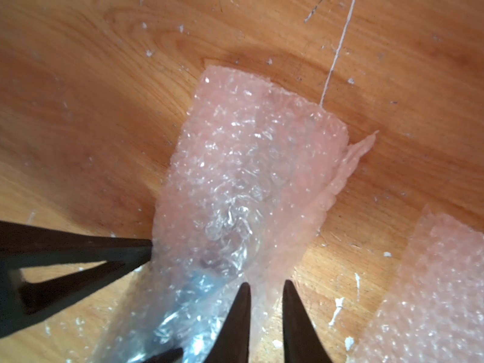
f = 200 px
Give me the in-plane correction for aiming the gripper at the bubble wrap at 264,161. I need it in cm. 0.3 centimetres to the left and 3.9 centimetres up in the end effector's frame.
How far away along the pointing direction is the bubble wrap at 264,161 from the gripper fingertips, in cm? The bubble wrap at 264,161: 5.5 centimetres.
